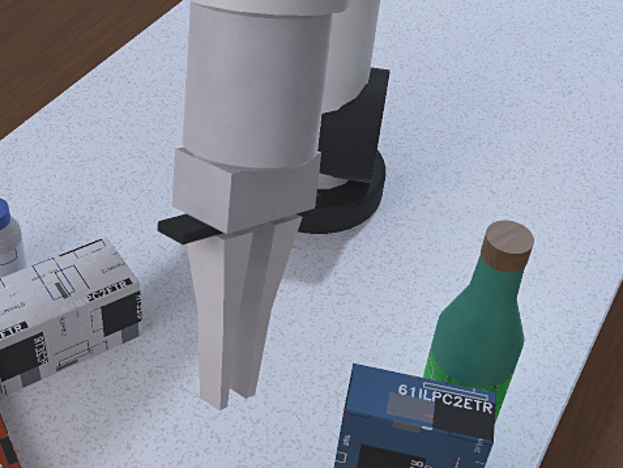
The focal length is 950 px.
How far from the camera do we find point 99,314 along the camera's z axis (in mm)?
771

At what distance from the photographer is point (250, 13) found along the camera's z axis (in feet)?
1.39

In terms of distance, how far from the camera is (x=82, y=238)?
899 millimetres

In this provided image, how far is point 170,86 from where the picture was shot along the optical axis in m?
1.08

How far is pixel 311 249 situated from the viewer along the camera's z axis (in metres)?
0.91

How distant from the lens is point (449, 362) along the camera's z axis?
667 millimetres

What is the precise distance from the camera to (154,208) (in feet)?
3.07

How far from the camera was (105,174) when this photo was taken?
0.97 meters

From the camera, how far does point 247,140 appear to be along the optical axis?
44.5 cm
